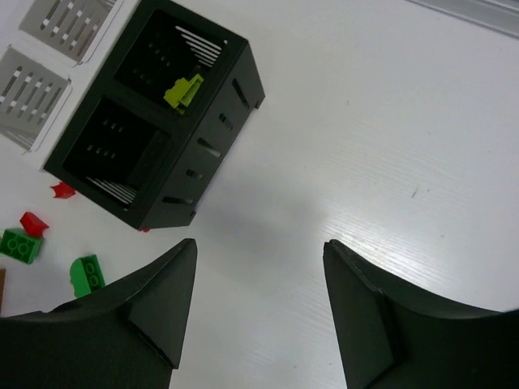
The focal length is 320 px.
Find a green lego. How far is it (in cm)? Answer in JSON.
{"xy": [20, 246], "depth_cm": 40.1}
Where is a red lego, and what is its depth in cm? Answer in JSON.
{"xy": [33, 224], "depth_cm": 40.5}
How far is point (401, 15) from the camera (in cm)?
38.6
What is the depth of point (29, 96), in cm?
33.7
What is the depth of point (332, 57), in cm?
39.2
